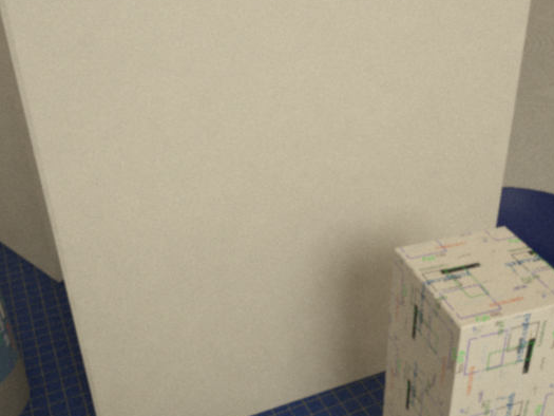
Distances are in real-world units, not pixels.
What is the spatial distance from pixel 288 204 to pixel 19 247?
39.4 centimetres

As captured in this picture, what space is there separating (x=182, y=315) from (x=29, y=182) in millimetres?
264

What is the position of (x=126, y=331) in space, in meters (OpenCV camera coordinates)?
(-0.097, 0.080, 0.431)

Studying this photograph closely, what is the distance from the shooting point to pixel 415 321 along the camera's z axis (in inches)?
13.36

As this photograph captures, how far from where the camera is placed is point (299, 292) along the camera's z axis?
0.47 meters

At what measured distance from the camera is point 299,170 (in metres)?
0.42

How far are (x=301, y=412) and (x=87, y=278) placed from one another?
207 millimetres

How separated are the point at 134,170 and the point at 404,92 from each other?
0.588ft

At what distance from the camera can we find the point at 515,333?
30.3 cm

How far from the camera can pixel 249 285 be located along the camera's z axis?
17.77 inches

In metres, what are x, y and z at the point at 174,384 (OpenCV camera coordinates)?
(-0.072, 0.125, 0.467)

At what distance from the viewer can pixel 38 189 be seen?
62.0 cm

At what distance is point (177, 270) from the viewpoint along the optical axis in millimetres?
424

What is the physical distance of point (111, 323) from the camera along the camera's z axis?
0.42 metres

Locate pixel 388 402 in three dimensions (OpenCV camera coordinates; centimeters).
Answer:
(6.8, 11.9, 39.8)

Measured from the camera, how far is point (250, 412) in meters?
0.51
